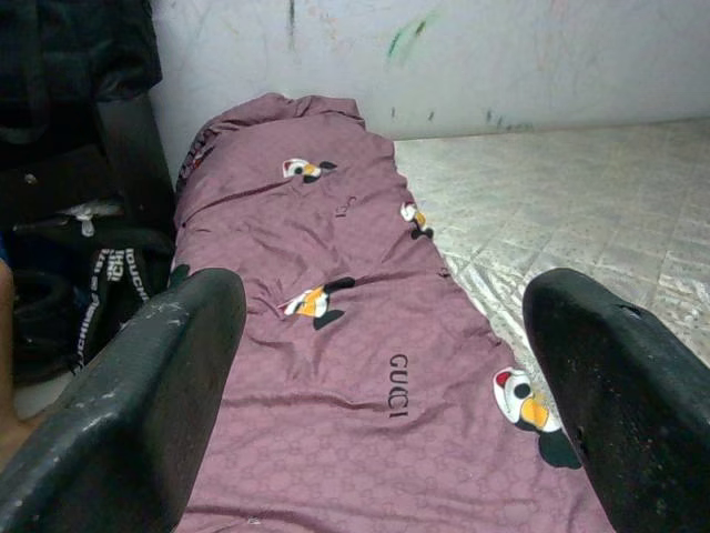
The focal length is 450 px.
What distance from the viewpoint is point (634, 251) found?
818 mm

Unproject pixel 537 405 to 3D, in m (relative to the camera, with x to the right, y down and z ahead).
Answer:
(0.206, 0.163, 0.522)

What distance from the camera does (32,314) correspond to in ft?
3.198

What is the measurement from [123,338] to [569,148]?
1399 mm

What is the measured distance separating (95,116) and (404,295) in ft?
2.227

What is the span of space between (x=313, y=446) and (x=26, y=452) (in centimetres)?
45.7

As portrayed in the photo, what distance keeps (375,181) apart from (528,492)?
0.711m

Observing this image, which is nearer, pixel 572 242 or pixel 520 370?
pixel 520 370

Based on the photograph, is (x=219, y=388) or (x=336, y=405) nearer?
(x=219, y=388)

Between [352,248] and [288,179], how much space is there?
0.993 ft

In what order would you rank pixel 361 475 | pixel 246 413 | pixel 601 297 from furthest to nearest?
pixel 246 413, pixel 361 475, pixel 601 297

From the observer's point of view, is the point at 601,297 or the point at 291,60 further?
the point at 291,60

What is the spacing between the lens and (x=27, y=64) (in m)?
0.762

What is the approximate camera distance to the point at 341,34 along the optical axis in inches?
46.31

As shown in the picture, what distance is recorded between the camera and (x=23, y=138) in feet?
2.709

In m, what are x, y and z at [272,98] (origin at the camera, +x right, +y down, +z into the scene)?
(-0.229, -0.439, 1.187)

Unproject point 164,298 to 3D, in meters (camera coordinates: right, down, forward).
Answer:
(-0.034, 0.006, 0.079)

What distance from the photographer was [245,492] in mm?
433

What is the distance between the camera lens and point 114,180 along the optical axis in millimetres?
930

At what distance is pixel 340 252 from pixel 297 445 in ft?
1.215

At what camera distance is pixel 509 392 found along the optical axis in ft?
1.740

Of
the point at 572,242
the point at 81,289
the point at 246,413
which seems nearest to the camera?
the point at 246,413

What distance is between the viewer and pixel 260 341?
2.009 ft
